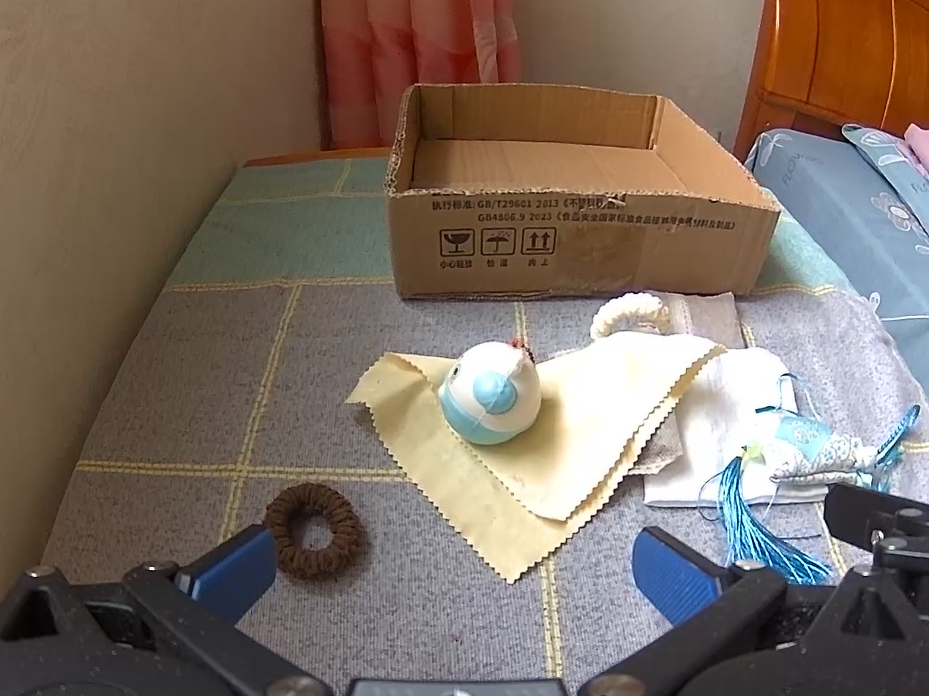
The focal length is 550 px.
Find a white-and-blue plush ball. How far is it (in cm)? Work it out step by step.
Location: (488, 397)
Opposite edges: (442, 409), (538, 377)
Apparent size = √((538 - 442)² + (409 - 377)²) = 101 px
True size ≈ 4.6 cm
Depth = focal length × true size / apparent size = 550 × 4.6 / 101 = 25.0 cm
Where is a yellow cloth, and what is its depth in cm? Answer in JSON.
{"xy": [517, 499], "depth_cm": 24.6}
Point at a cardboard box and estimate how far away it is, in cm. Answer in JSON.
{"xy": [635, 219], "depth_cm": 29.7}
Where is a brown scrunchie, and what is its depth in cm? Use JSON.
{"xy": [305, 499], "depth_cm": 23.3}
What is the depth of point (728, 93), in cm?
109.0
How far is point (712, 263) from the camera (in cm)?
32.2
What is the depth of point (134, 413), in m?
0.283
